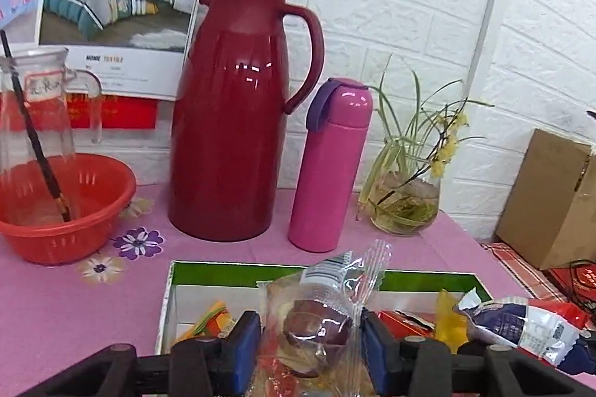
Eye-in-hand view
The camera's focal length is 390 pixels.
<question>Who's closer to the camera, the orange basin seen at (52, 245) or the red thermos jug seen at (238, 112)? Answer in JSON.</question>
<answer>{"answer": "orange basin"}</answer>
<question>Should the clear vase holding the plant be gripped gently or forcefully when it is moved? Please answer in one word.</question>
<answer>Gently.</answer>
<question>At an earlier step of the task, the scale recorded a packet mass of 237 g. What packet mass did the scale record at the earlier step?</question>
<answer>The scale recorded a packet mass of 237 g.</answer>
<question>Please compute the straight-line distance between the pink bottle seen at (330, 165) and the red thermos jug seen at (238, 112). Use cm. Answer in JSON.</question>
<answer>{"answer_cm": 11.1}</answer>
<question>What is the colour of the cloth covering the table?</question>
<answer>The cloth covering the table is pink.</answer>
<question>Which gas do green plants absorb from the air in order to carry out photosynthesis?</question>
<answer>Green plants absorb carbon dioxide from the air to carry out photosynthesis.</answer>
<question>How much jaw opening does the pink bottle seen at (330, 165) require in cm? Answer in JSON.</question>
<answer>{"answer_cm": 6.1}</answer>
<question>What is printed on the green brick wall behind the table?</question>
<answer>The brick wall behind the table is white rather than green.</answer>
